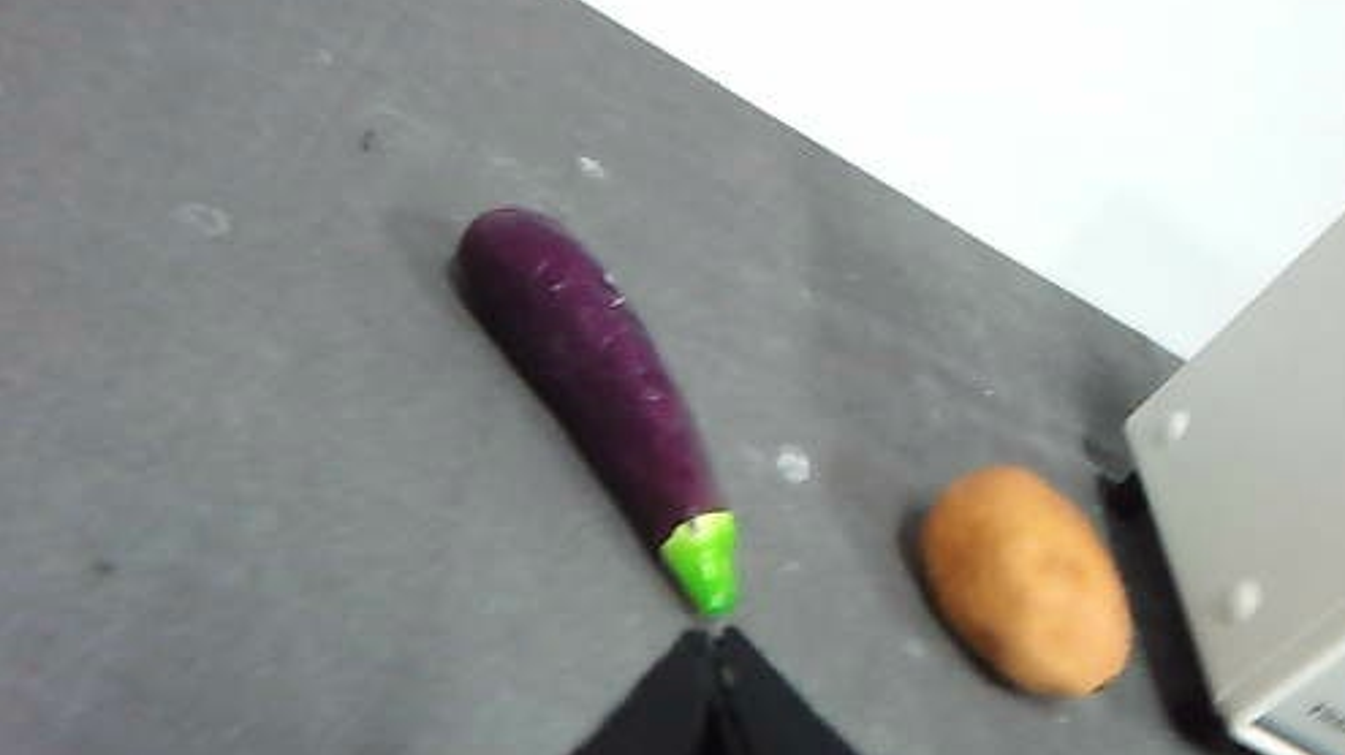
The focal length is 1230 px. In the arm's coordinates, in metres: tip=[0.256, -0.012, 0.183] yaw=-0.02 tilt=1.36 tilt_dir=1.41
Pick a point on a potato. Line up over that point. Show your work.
Potato: at (1023, 577)
Going straight down, the gripper lands: below the picture
Offset right in the picture ~ 0.200 m
Offset up in the picture ~ 0.241 m
Picture right, in the arm's axes = (cos(yaw), sin(yaw)) = (cos(-0.02), sin(-0.02)) = (1.000, -0.020)
Picture up, in the arm's axes = (-sin(yaw), cos(yaw)) = (0.020, 1.000)
Move = offset right * picture right + offset up * picture up = 0.200 * (1.000, -0.020) + 0.241 * (0.020, 1.000) = (0.205, 0.237) m
New position = tip + move = (0.256, -0.012) + (0.205, 0.237) = (0.461, 0.225) m
Length of the move = sqrt(0.205**2 + 0.237**2) = 0.313 m
Lined up before the move (within 0.02 m)? 0.313 >= 0.02, so no
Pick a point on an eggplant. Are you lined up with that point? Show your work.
Eggplant: at (596, 392)
Going straight down, the gripper lands: below the picture
Offset right in the picture ~ 0.038 m
Offset up in the picture ~ 0.253 m
Picture right, in the arm's axes = (cos(yaw), sin(yaw)) = (cos(-0.02), sin(-0.02)) = (1.000, -0.020)
Picture up, in the arm's axes = (-sin(yaw), cos(yaw)) = (0.020, 1.000)
Move = offset right * picture right + offset up * picture up = 0.038 * (1.000, -0.020) + 0.253 * (0.020, 1.000) = (0.043, 0.252) m
New position = tip + move = (0.256, -0.012) + (0.043, 0.252) = (0.299, 0.240) m
Length of the move = sqrt(0.043**2 + 0.252**2) = 0.256 m
Lined up (within 0.02 m)? 0.256 >= 0.02, so no
